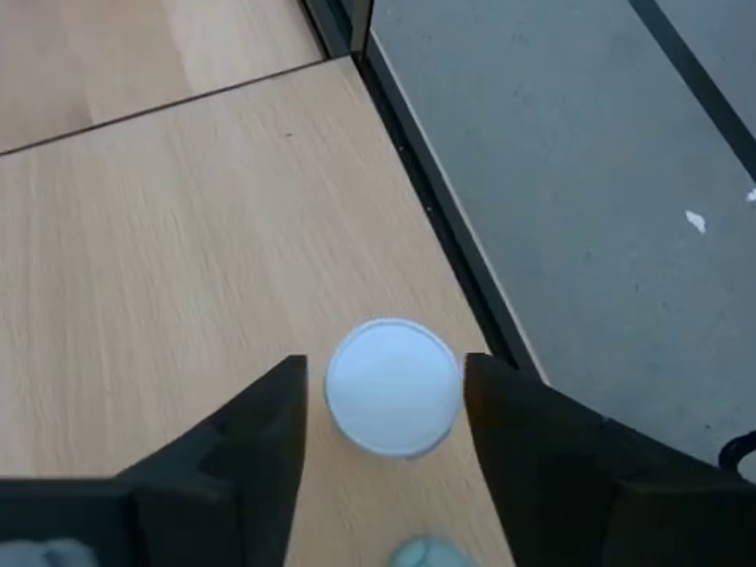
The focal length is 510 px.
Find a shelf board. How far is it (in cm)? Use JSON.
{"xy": [145, 284], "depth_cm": 16.3}
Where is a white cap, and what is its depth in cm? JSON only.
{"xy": [392, 388], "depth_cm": 9.4}
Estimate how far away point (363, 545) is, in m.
0.143
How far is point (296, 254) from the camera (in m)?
0.168
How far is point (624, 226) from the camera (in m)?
0.893
